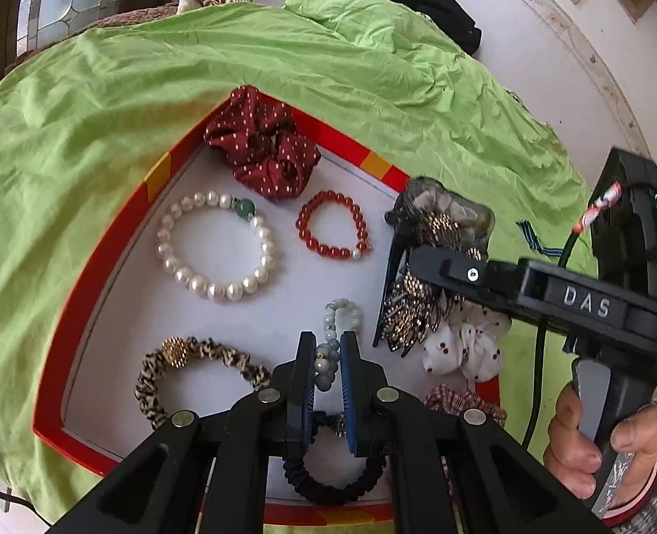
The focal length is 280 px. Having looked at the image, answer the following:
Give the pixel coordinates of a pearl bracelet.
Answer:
[214, 247]

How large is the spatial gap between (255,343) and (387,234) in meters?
0.144

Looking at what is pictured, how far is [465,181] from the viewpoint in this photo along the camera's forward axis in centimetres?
40.6

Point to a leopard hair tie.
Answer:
(193, 368)

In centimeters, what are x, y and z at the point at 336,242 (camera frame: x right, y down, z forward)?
(0.6, -1.7, 19.4)

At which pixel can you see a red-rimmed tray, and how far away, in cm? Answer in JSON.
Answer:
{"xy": [98, 263], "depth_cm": 9.3}

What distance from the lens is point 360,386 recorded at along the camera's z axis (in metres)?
0.087

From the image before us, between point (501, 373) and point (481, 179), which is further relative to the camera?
point (481, 179)

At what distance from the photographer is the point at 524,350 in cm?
27.7

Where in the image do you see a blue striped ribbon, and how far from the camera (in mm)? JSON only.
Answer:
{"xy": [536, 240], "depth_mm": 494}

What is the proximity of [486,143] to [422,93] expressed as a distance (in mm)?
175

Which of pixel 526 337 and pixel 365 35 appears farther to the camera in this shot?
pixel 365 35

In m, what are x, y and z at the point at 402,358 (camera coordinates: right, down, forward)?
(0.048, 0.059, 0.172)

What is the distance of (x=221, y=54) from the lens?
0.879 ft

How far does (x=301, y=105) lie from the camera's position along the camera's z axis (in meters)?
0.265

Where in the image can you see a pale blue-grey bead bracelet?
(340, 318)

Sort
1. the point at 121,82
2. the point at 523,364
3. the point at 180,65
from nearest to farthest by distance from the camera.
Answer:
1. the point at 121,82
2. the point at 180,65
3. the point at 523,364

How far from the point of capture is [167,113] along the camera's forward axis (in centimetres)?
16.4

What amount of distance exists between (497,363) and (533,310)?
106 mm

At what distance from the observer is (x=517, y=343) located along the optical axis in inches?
10.83

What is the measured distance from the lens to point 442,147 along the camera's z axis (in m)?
0.442

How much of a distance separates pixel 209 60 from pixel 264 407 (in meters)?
0.306

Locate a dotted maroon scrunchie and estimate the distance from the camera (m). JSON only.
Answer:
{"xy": [262, 144], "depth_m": 0.164}
